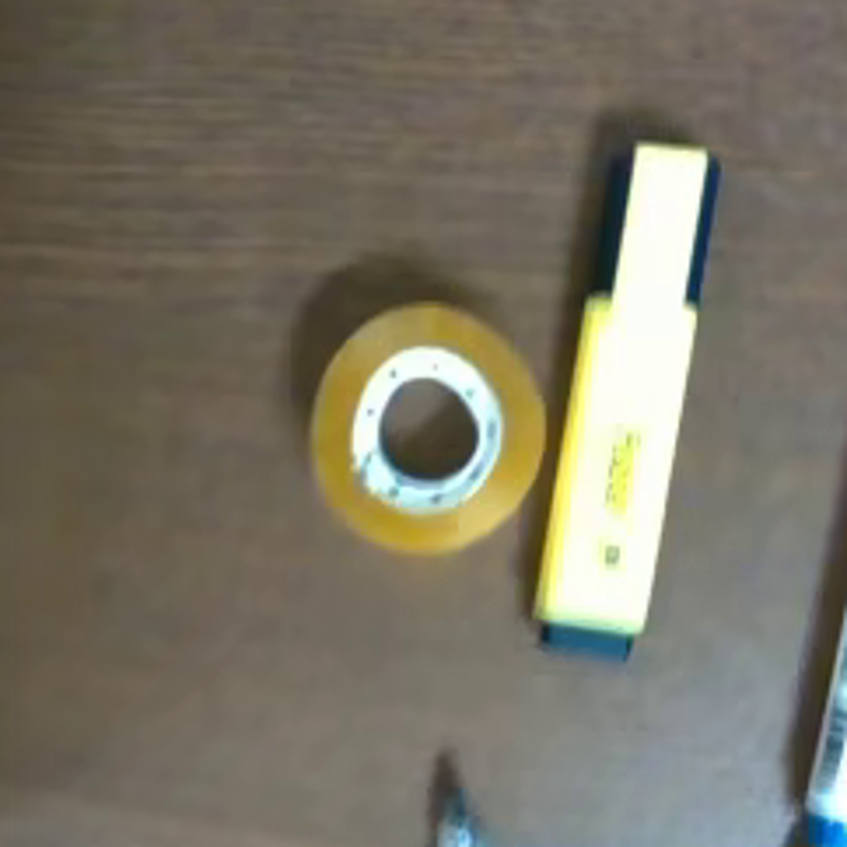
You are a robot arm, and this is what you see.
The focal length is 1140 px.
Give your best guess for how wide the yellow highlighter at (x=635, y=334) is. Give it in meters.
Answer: 0.024 m
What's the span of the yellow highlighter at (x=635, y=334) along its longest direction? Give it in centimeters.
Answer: 11.6 cm
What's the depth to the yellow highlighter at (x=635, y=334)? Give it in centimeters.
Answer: 25.8 cm
